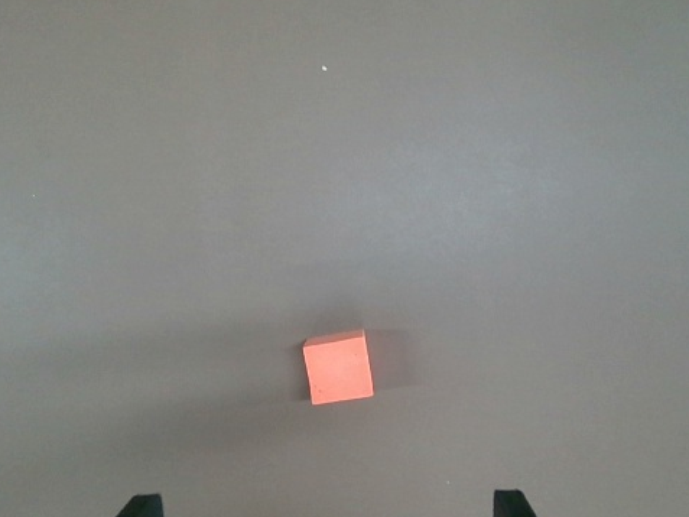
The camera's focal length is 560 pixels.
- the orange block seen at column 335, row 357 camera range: 553 millimetres
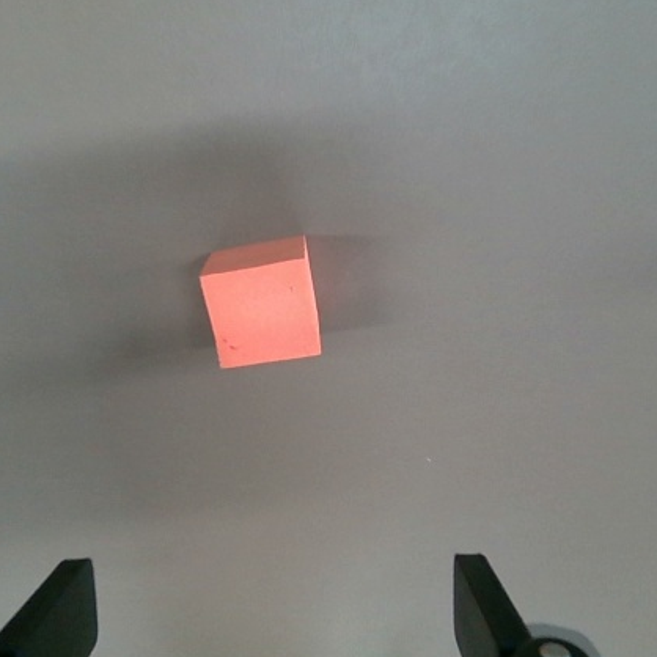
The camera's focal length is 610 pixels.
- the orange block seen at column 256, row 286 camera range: 351 millimetres
